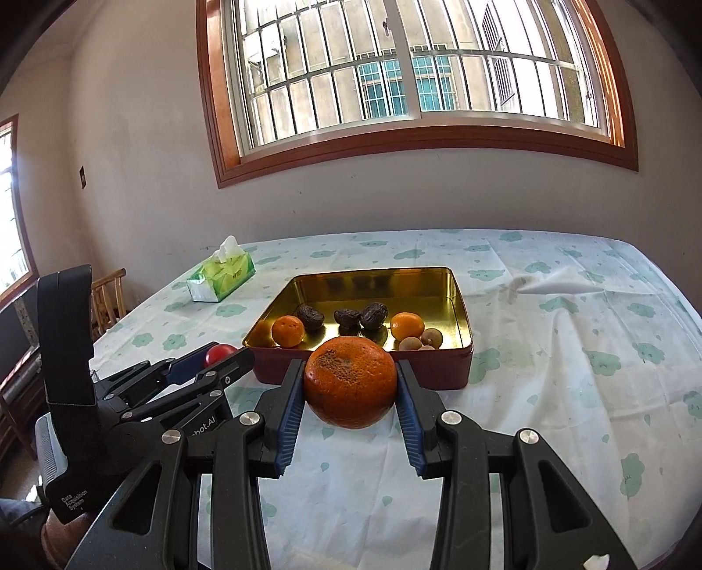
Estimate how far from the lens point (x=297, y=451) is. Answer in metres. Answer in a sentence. Along the camera's viewing axis, point (x=297, y=451) is 0.203 metres out.
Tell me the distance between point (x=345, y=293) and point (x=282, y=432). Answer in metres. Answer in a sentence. The straight-line distance between point (x=345, y=293) and point (x=282, y=432) is 0.341 metres.
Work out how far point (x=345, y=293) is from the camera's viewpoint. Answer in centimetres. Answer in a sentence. The estimated depth of point (x=345, y=293) from the camera is 41.1 centimetres.
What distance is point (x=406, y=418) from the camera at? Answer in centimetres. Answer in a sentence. Relative to the camera, point (x=406, y=418) sits at a depth of 8.8 centimetres.
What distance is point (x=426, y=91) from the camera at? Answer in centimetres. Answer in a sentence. The distance from the camera to point (x=426, y=91) is 72.3 centimetres.
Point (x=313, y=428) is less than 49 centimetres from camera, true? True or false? True
